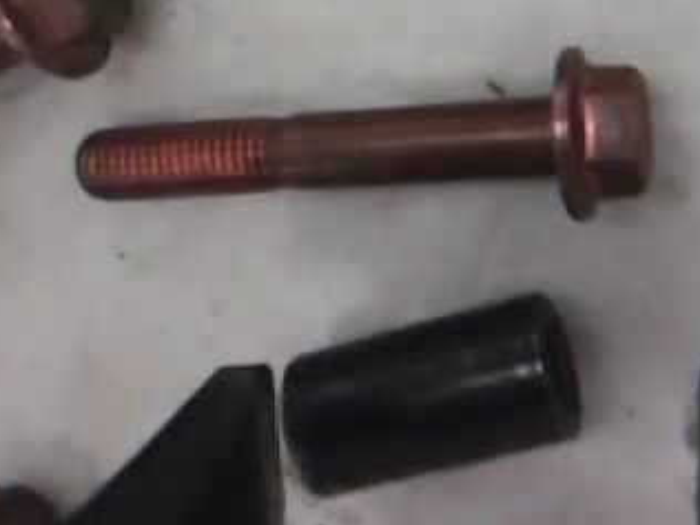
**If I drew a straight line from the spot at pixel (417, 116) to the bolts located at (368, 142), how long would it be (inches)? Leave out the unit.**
0.3

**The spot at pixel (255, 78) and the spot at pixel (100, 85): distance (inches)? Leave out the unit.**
0.8

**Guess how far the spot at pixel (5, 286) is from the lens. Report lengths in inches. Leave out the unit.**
6.0

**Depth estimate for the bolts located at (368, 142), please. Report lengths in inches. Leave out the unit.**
5.2

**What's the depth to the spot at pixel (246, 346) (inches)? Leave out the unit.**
5.8

